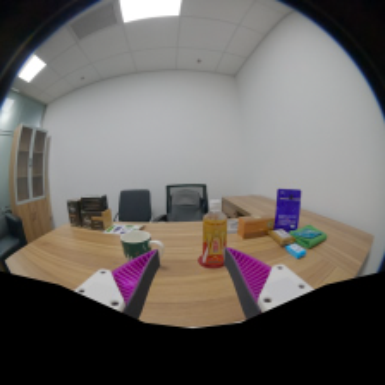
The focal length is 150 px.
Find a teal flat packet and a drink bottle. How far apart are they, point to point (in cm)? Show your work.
Teal flat packet: pixel (308, 238), depth: about 40.6 cm
Drink bottle: pixel (213, 240), depth: about 37.0 cm
Difference across the image: about 37.2 cm
Depth difference = 40.6 - 37.0 = 3.6 cm
Straight-line distance = sqrt(difference across the image^2 + depth difference^2) = sqrt(37.2^2 + 3.6^2) = 37.4 cm
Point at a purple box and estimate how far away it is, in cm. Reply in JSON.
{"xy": [287, 208], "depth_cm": 56.3}
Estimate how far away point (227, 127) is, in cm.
185.1
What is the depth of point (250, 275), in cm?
9.1
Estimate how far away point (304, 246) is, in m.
0.397
